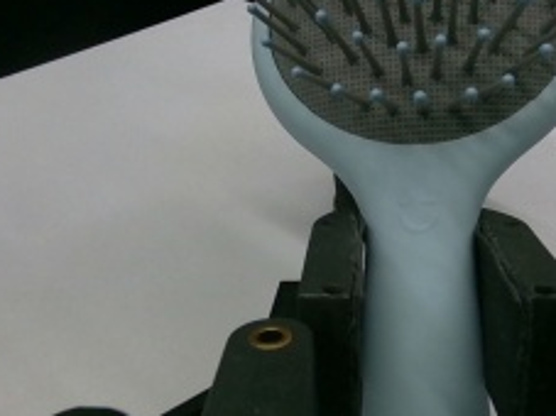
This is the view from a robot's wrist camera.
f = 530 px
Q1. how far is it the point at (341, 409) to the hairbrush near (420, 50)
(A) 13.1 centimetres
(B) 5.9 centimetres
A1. B

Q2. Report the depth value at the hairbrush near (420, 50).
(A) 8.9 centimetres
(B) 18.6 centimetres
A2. A

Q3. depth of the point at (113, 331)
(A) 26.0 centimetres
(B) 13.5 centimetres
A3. A

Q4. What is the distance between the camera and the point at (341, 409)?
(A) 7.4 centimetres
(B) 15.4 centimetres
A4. A

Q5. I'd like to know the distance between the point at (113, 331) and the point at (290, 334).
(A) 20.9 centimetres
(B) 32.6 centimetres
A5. A

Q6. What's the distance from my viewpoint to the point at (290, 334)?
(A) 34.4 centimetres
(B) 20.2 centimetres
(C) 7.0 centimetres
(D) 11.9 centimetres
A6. C

